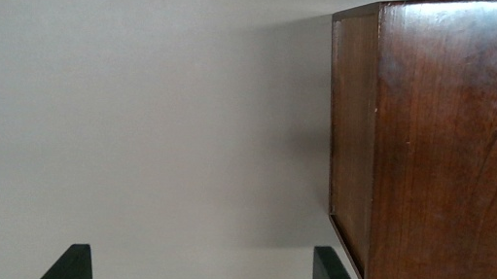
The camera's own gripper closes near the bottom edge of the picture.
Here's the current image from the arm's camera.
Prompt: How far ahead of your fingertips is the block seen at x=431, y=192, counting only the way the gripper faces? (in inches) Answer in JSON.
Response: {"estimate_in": 10.2}

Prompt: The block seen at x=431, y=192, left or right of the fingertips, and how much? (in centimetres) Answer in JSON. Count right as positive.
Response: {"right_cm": 24.3}

